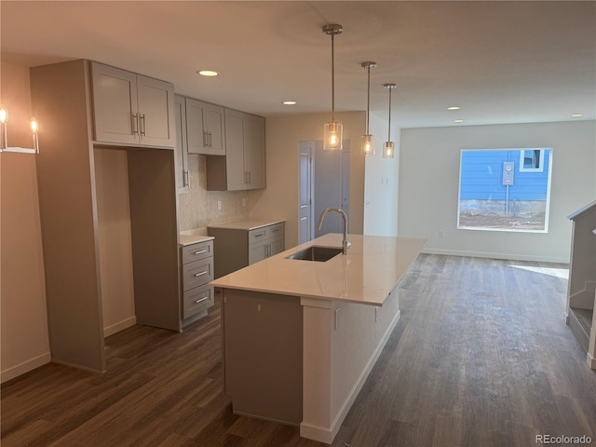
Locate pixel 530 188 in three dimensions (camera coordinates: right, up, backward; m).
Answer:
(4.09, 0.61, -7.19)

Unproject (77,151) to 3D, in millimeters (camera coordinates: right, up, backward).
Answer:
(-1607, 527, -2980)

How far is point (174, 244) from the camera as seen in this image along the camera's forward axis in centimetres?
384

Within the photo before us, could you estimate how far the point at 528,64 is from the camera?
3076 mm

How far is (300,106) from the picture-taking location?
491cm

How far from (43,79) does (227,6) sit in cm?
188

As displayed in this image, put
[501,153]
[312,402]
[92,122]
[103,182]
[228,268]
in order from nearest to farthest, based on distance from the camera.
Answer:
[312,402] → [92,122] → [103,182] → [228,268] → [501,153]

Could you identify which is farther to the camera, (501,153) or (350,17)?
(501,153)

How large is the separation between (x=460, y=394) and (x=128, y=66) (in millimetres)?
3417

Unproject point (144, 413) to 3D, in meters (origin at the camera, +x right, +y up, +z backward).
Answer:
(-0.99, -1.23, -2.64)

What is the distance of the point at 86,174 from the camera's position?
299cm

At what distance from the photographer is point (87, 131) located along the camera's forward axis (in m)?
2.93

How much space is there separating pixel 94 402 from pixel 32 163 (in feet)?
6.08

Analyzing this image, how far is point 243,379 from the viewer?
2570mm

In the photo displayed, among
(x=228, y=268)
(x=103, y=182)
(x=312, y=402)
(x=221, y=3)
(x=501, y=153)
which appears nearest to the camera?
(x=221, y=3)

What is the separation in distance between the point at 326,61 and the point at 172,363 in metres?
2.65

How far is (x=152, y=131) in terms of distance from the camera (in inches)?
136

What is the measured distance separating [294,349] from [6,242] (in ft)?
7.53

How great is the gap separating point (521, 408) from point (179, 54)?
3292 mm

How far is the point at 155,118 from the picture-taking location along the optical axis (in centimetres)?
349

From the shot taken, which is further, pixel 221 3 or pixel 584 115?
pixel 584 115

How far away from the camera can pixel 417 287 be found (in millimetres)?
5559

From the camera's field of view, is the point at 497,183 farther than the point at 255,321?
Yes
